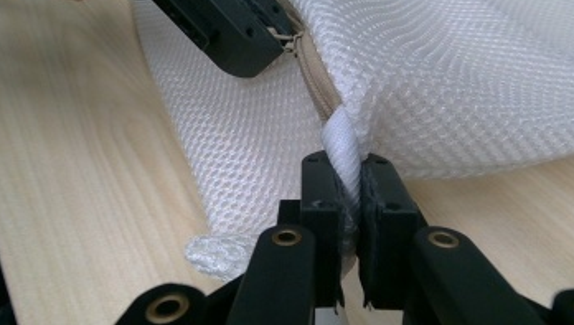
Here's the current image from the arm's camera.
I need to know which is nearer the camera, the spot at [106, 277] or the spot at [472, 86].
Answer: Closer: the spot at [472, 86]
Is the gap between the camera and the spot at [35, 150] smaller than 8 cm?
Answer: no
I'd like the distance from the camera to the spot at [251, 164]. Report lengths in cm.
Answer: Approximately 15.0 cm.
